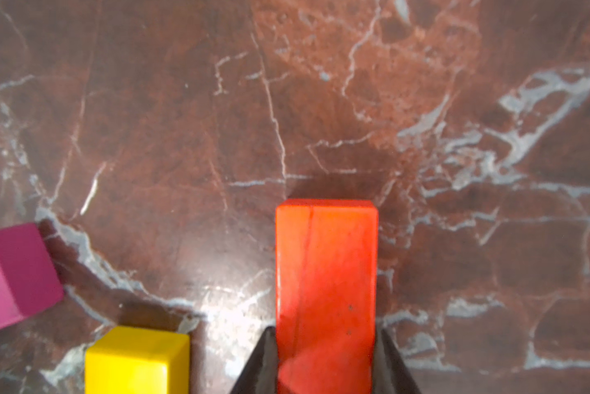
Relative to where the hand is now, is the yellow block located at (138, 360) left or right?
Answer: left
